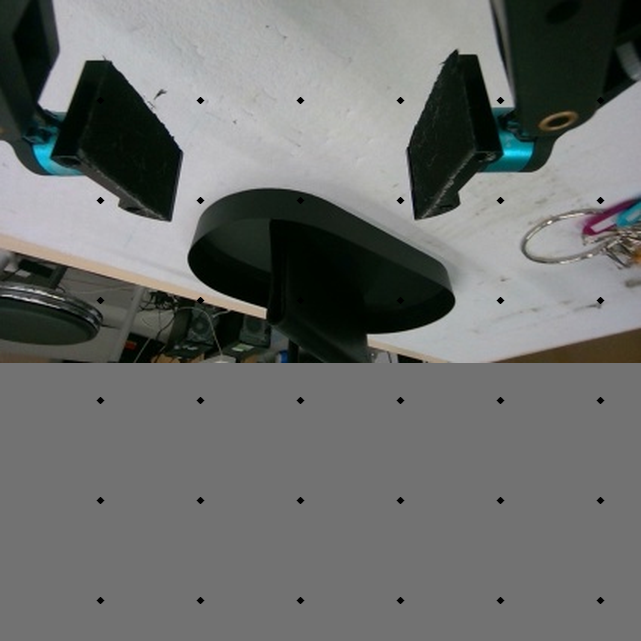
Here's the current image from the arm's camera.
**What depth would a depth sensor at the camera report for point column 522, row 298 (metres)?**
0.419

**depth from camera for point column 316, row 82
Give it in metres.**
0.191

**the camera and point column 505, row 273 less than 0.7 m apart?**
yes

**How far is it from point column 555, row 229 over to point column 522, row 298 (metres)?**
0.162

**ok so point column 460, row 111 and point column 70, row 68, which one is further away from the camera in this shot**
point column 70, row 68

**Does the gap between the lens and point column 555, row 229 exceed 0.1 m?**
yes

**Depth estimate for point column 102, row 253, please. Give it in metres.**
0.335

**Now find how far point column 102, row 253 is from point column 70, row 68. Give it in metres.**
0.221

